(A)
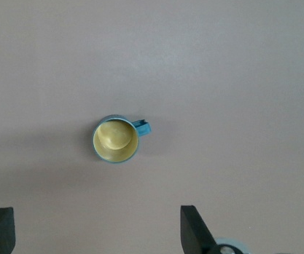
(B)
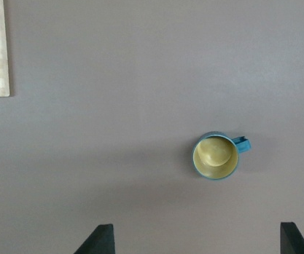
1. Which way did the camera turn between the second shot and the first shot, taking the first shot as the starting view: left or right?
Left
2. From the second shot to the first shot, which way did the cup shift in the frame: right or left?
Left
